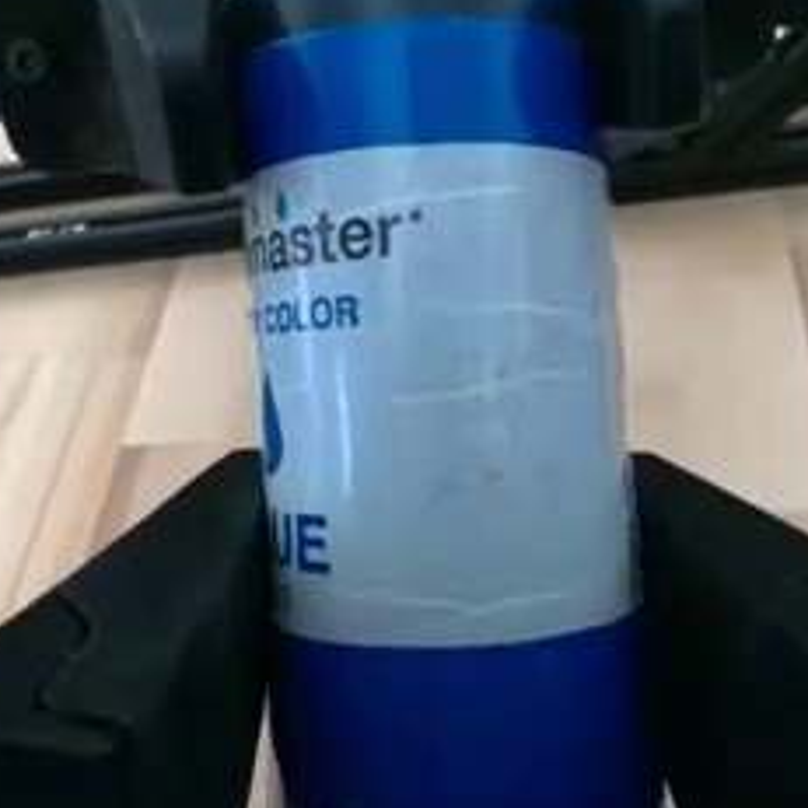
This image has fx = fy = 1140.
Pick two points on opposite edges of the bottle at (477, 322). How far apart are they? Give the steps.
Physical size ≈ 2.8 cm
Opposite edges: (258, 336), (614, 314)
Size in the image = √((614 − 258)² + (336 − 314)²) = 357 px
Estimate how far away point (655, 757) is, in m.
0.090
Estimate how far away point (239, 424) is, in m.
0.472
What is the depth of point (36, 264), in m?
0.581
